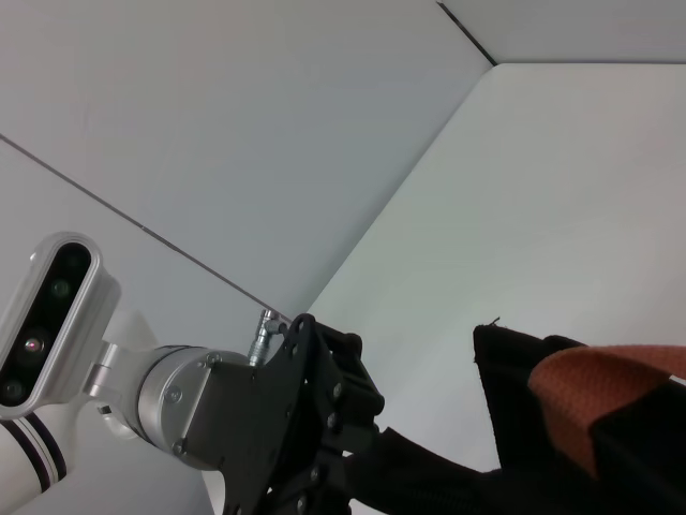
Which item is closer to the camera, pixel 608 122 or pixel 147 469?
pixel 608 122

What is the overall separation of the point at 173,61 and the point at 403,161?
0.296 metres

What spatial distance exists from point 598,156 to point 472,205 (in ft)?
0.444

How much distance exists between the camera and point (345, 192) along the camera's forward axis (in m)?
0.798

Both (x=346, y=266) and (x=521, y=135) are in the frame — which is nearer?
(x=521, y=135)

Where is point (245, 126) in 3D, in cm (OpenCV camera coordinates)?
(-11.7, -14.9, 73.0)

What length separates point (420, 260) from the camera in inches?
26.21

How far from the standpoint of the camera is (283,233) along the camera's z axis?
78.5 centimetres

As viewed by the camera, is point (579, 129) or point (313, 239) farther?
point (313, 239)

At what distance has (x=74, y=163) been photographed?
26.56 inches

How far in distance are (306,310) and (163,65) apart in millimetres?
333

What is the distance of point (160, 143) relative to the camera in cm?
70.1

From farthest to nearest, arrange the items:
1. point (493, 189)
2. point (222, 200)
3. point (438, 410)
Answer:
1. point (222, 200)
2. point (493, 189)
3. point (438, 410)

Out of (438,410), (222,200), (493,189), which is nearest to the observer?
(438,410)

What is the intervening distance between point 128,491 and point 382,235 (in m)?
0.445

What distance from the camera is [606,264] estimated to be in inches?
19.05

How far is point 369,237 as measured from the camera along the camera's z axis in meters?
0.774

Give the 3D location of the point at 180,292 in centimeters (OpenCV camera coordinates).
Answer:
(-19.8, 3.9, 75.9)

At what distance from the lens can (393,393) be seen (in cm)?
58.5

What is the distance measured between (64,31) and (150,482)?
0.529 meters

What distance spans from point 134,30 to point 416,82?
0.325 m

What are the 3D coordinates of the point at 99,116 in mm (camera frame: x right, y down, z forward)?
(-257, -146, 670)

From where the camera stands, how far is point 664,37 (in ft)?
1.764
